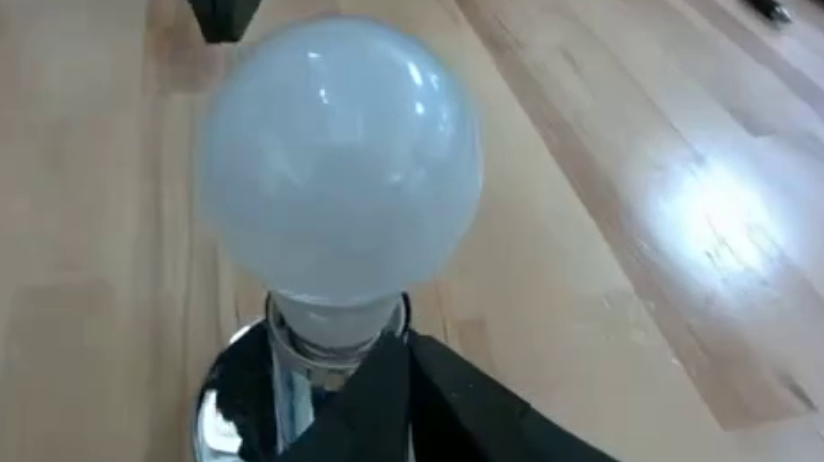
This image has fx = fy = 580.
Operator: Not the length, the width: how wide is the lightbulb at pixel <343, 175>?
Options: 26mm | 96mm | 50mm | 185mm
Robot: 50mm
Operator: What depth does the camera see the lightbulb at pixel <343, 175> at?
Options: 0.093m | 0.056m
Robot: 0.093m
